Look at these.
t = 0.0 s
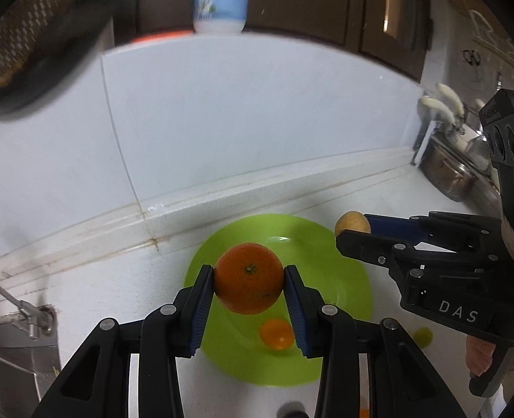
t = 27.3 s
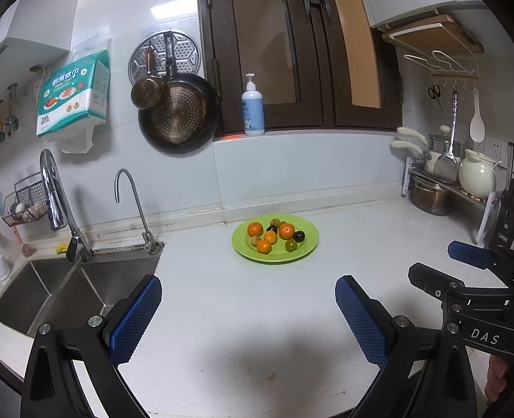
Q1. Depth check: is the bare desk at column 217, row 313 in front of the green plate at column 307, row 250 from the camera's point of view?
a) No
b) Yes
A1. b

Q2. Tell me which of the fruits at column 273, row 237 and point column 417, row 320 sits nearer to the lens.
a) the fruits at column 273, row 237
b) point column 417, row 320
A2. b

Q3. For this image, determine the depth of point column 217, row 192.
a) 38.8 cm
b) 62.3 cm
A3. b

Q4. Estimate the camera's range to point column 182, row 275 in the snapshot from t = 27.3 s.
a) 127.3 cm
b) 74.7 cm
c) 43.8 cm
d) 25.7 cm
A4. c

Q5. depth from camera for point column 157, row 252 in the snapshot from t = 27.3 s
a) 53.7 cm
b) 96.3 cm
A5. a

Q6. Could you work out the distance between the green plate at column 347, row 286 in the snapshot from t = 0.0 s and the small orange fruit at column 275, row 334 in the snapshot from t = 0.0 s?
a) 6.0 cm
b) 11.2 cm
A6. b

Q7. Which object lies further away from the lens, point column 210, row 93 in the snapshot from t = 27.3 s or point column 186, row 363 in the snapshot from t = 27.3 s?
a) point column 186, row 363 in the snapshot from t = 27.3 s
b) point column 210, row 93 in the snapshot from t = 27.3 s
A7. b

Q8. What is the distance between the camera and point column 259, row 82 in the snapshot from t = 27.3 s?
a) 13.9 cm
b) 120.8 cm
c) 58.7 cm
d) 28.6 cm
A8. c

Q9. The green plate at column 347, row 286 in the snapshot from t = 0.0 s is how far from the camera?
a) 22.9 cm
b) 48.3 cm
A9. a

